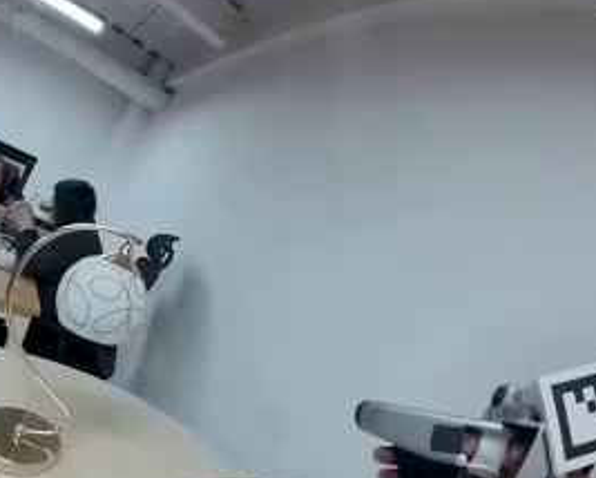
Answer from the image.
Q1. checking depth order, pixel <248, 273> or the lamp near <99, 298> nearer the camera? Answer in a sentence.
A1. For pixel <248, 273> versus the lamp near <99, 298>, closer to the camera is the lamp near <99, 298>.

Q2. Is pixel <318, 188> nearer to the camera than pixel <74, 77>, or the other way round? Answer in a sentence.
A2. Weighing pixel <74, 77> against pixel <318, 188> for camera distance, the nearer is pixel <318, 188>.

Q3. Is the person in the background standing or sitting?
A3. The person in the background appears to be sitting.

Q4. How far off is pixel <376, 30> from whoever took this picture? Answer in a sentence.
A4. The camera sees pixel <376, 30> at a depth of 1.72 meters.

Q5. Taking depth into account, what's the distance between the lamp near <99, 298> and pixel <217, 123>? Answer in a sentence.
A5. Pixel <217, 123> lies at a distance from the lamp near <99, 298> of about 2.15 meters.

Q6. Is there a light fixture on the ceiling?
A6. Yes, there is.

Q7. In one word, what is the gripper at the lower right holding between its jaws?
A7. Nothing

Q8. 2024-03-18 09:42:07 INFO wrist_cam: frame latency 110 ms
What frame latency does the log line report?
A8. The log line reports a frame latency of 110 ms.

